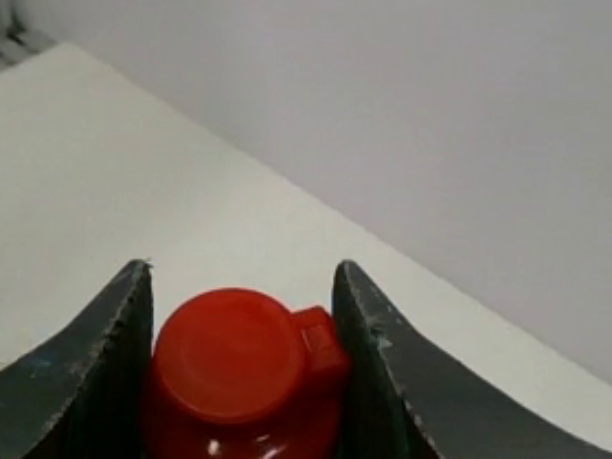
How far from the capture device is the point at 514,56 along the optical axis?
56.0 centimetres

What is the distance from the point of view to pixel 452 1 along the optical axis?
1.856ft

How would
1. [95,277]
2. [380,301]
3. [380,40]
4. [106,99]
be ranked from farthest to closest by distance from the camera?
[106,99] → [95,277] → [380,40] → [380,301]

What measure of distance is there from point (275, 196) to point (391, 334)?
25.87 inches

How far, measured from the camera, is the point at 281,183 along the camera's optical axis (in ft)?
2.55

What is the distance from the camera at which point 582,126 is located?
557 mm

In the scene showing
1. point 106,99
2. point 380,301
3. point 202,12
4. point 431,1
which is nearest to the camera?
point 380,301

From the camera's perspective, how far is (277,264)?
2.328 ft

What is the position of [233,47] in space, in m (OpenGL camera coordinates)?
(-0.062, 0.157, -0.729)

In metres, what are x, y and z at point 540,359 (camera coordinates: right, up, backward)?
(0.179, -0.098, -0.675)

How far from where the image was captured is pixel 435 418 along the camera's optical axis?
0.08 metres

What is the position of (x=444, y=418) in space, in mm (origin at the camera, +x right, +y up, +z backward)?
(13, -18, -84)

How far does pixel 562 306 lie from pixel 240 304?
22.31 inches

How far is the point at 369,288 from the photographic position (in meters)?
0.13

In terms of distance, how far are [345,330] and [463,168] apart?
0.53m

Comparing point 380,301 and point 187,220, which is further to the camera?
point 187,220

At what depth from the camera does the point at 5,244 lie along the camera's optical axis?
2.254 feet

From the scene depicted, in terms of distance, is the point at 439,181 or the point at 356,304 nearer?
the point at 356,304

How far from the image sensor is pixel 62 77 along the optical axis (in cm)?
84.0

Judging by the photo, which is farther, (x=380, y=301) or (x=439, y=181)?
(x=439, y=181)

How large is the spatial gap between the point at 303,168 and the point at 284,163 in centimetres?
2.3

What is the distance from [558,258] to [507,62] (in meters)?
0.15

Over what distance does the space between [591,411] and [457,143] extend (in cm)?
21.8
